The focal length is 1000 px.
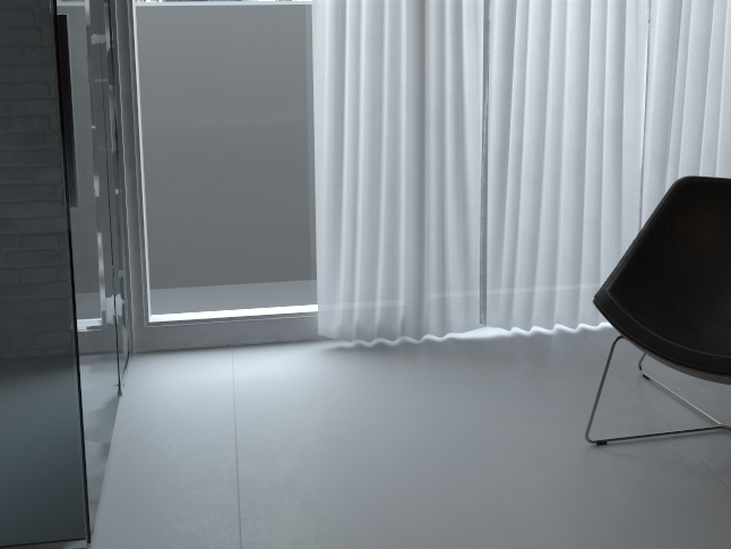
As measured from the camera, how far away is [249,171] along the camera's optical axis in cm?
358

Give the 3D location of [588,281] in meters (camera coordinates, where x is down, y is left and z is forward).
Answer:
(0.03, -0.85, 3.79)

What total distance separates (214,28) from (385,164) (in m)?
0.76

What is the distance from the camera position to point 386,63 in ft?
11.3

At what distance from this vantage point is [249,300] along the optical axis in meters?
3.73

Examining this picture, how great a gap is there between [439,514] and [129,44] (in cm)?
183

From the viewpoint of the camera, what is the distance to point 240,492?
109 inches

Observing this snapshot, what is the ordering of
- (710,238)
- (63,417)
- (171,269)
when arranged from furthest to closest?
(171,269)
(710,238)
(63,417)

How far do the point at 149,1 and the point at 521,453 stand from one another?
191cm

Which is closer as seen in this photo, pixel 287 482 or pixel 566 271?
pixel 287 482

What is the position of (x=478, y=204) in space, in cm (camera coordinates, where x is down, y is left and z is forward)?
(-25, -41, 362)

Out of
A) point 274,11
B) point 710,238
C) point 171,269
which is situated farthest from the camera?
point 171,269

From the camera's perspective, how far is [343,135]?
3445 mm

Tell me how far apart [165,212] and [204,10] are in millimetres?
728

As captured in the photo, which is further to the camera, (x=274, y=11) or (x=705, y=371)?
(x=274, y=11)

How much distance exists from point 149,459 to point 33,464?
0.52 metres

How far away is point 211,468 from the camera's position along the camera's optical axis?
9.47ft

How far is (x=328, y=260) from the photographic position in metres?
3.60

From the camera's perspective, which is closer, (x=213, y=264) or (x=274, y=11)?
(x=274, y=11)

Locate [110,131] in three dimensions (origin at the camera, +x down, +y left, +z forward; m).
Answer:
(-0.46, 0.82, 3.20)

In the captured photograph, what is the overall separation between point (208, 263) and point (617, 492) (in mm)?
1675

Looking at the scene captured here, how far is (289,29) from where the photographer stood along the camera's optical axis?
11.3 ft

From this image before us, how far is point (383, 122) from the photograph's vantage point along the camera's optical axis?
3.48 metres
